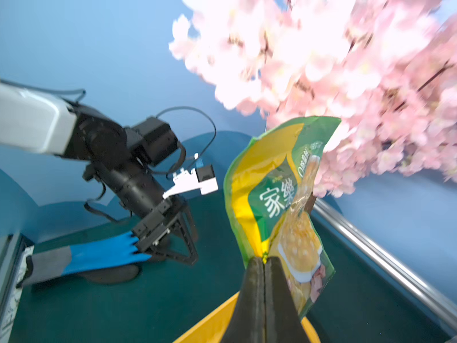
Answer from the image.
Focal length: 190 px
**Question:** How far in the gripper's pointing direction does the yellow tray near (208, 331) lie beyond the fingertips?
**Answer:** 4.4 in

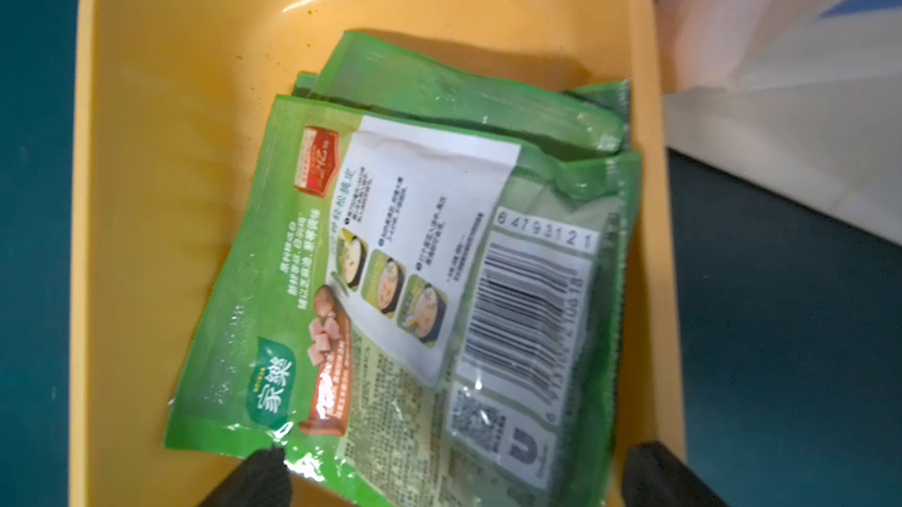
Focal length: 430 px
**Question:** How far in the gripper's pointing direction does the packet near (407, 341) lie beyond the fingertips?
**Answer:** 1.6 in

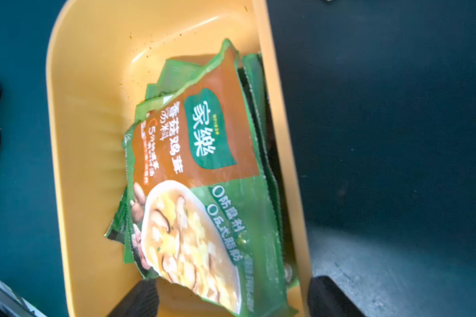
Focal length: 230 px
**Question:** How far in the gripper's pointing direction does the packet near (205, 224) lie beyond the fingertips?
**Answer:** 1.1 in

